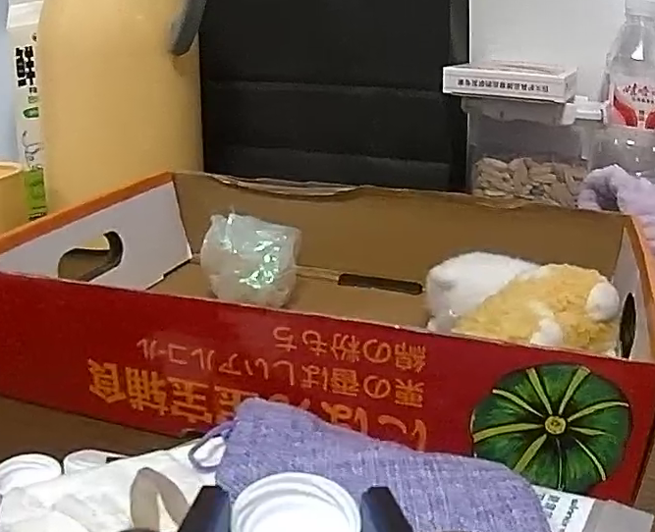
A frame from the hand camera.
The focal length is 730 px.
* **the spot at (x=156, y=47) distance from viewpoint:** 554 millimetres
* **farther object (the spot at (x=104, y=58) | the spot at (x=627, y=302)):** The spot at (x=104, y=58)
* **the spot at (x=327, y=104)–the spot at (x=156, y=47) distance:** 172 millimetres
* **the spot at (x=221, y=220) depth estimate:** 454 millimetres
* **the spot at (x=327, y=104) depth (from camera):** 657 millimetres
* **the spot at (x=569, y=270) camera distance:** 364 millimetres
